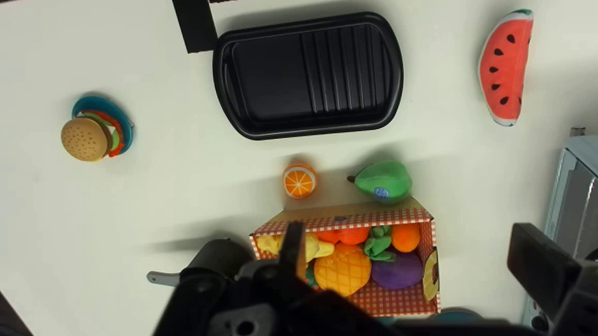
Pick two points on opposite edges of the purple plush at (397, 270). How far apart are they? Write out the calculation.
Physical size: about 6.0 cm
Endpoints: (397, 251), (397, 288)
Size in pixels = 288 - 251 = 37 px
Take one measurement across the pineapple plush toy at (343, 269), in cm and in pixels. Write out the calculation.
Physical size: about 6.9 cm
Endpoints: (331, 254), (358, 289)
Size in pixels = sqrt((358 - 331)^2 + (289 - 254)^2) = 44 px
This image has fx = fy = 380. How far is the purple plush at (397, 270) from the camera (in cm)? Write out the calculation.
Distance = focal length * physical size / size in pixels = 380 * 6.0 / 37 = 61.6 cm
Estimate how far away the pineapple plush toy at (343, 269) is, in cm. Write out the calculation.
Distance = focal length * physical size / size in pixels = 380 * 6.9 / 44 = 59.6 cm
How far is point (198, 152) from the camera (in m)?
0.610
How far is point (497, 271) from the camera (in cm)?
66.4
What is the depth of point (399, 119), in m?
0.550
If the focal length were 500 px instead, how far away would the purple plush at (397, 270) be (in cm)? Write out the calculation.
Distance = focal length * physical size / size in pixels = 500 * 6.0 / 37 = 81.1 cm
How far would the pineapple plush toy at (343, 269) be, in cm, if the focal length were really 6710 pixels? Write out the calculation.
Distance = focal length * physical size / size in pixels = 6710 * 6.9 / 44 = 1052.2 cm
